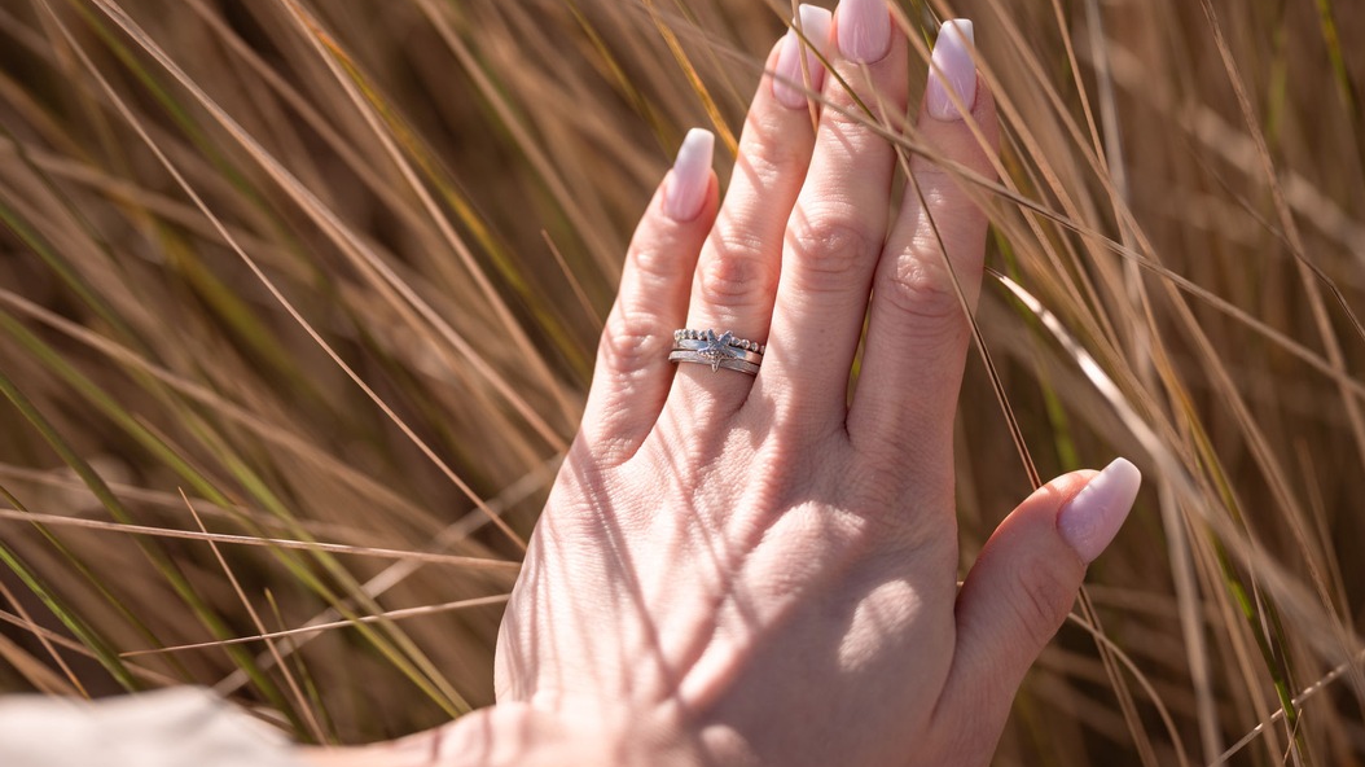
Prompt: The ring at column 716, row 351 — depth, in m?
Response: 0.311 metres.

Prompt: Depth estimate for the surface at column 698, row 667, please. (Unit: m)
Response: 0.277 metres.

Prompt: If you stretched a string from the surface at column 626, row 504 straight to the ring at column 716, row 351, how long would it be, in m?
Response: 0.037 metres.

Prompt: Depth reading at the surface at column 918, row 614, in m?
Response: 0.280 metres.

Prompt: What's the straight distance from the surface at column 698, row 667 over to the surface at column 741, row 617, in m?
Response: 0.013 metres.

